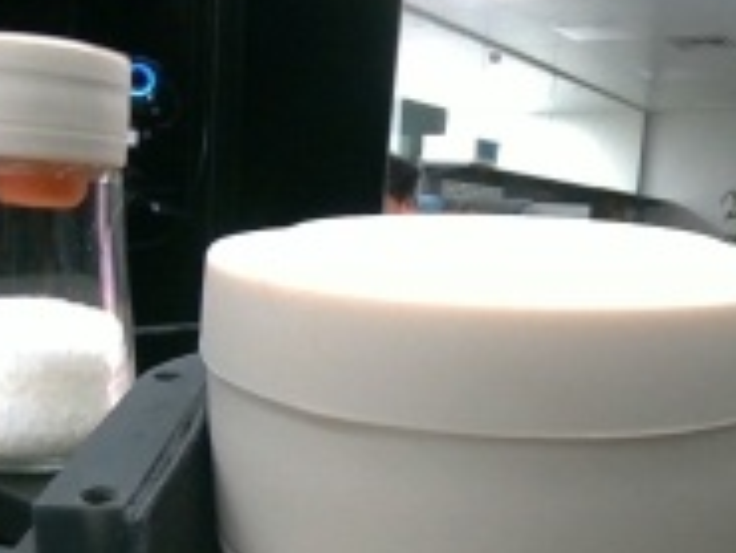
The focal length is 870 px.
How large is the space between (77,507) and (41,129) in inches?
7.82

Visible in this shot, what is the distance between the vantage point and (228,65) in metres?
1.416

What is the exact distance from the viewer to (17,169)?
0.249 m

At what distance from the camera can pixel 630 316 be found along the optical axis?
0.063 metres

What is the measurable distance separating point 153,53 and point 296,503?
1.429 m

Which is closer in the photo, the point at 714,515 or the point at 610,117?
the point at 714,515

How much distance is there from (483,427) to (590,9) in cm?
564.8

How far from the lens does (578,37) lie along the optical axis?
575.0 cm

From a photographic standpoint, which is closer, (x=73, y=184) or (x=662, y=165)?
(x=73, y=184)

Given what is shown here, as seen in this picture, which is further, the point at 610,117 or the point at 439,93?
the point at 610,117

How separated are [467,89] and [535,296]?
215.15 inches

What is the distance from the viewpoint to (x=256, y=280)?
0.236 ft

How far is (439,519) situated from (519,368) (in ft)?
0.044

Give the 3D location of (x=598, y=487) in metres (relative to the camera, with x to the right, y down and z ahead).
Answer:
(0.018, 0.016, 0.064)

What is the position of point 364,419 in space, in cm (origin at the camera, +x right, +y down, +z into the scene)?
(0.0, 1.1, 6.6)

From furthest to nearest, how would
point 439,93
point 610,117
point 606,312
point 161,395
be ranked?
point 610,117, point 439,93, point 161,395, point 606,312

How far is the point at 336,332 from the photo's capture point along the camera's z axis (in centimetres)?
6.7

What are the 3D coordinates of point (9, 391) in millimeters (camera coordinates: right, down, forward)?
(-101, 33, 246)

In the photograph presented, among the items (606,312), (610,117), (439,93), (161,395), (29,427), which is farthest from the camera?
(610,117)

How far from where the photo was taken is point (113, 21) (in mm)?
1384

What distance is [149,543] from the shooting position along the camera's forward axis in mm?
71

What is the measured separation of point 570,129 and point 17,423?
6.154m

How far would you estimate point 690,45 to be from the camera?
550.5 centimetres
